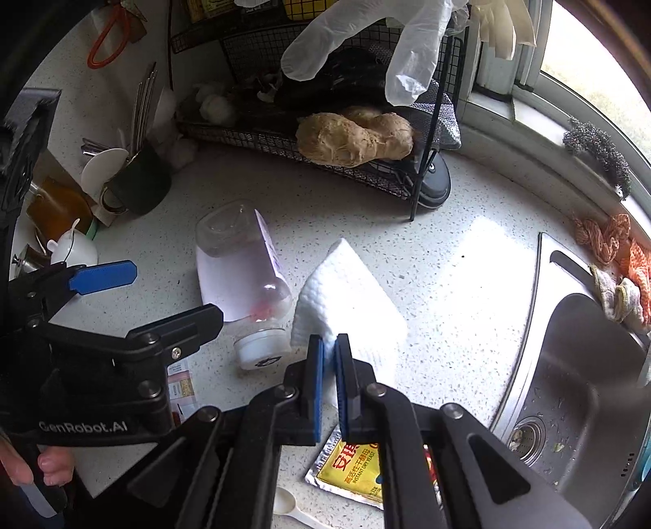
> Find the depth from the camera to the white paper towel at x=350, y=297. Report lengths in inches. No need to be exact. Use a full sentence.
The white paper towel at x=350, y=297 is at a depth of 5 inches.
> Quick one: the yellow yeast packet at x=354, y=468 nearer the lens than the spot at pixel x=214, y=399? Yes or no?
Yes.
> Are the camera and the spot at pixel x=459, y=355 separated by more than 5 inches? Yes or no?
Yes.
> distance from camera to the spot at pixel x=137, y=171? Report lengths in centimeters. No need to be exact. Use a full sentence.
Along the camera's viewing axis, the spot at pixel x=137, y=171 is 23 centimeters out.
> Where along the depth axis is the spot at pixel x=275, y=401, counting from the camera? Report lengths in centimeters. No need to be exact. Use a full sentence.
The spot at pixel x=275, y=401 has a depth from the camera of 7 centimeters.
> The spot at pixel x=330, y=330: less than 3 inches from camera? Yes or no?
No.
